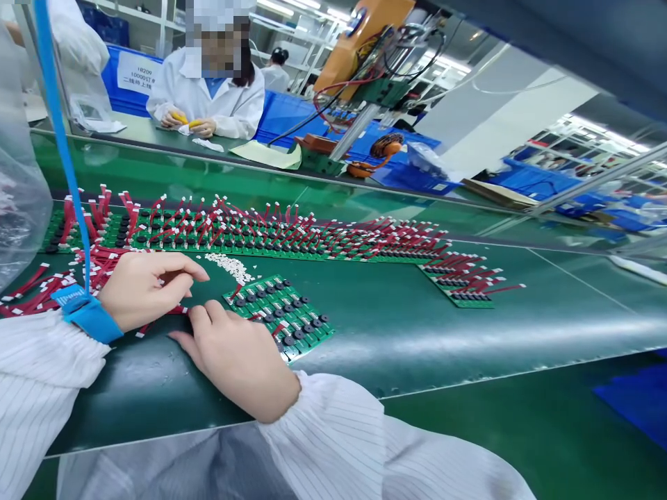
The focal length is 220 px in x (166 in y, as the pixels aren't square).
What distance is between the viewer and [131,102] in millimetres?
954

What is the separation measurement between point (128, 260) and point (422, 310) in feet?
1.472

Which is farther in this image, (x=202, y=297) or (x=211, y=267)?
(x=211, y=267)

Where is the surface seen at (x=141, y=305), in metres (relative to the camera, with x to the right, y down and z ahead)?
(-0.125, 0.054, 0.115)

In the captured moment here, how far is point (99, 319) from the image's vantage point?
0.096 meters

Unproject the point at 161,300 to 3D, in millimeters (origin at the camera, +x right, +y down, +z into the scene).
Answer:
(-116, 51, 126)

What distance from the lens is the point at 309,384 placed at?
0.607ft

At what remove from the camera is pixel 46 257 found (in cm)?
13.6

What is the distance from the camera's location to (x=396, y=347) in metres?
0.351

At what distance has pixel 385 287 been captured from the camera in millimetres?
452

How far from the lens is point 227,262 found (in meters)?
0.284

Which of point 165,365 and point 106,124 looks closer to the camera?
point 165,365

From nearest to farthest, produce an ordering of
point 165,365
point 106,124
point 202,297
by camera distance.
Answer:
1. point 165,365
2. point 202,297
3. point 106,124

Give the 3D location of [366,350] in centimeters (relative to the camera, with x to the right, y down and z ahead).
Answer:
(3.4, 16.2, 31.5)

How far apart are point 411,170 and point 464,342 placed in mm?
1075

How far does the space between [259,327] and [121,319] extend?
0.387ft

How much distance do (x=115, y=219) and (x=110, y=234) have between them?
4.0cm

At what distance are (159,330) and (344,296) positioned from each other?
0.265m

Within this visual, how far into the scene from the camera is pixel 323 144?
0.846m

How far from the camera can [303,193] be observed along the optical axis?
0.923m

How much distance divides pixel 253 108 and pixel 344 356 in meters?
1.112

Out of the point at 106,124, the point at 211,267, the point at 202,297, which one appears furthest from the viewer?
the point at 106,124
